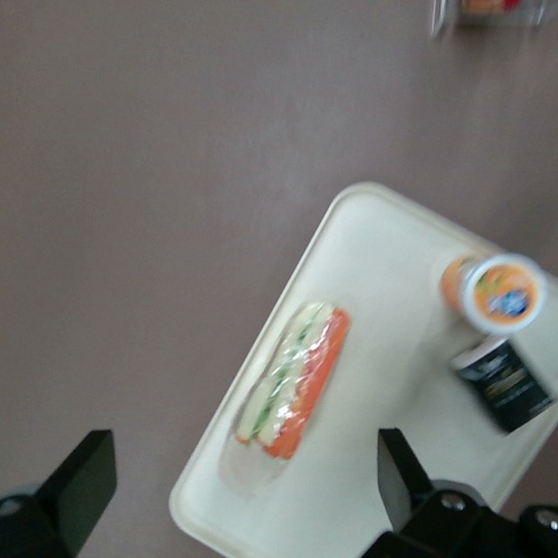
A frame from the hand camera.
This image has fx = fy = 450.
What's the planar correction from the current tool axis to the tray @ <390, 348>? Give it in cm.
right: 11.0 cm, then down: 4.1 cm
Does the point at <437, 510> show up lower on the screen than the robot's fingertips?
yes
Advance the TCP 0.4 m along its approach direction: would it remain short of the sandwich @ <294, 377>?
no
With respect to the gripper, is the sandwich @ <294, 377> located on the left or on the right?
right
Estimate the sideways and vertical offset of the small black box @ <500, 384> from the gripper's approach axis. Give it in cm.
right: 19.1 cm, then down: 5.9 cm
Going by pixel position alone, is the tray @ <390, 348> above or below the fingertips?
above
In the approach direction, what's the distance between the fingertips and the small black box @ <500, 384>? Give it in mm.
approximately 205 mm
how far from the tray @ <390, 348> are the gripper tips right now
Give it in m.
approximately 0.275 m
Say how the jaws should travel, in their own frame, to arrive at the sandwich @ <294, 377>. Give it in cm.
right: 2.2 cm, then down: 4.9 cm, then forward: 19.4 cm
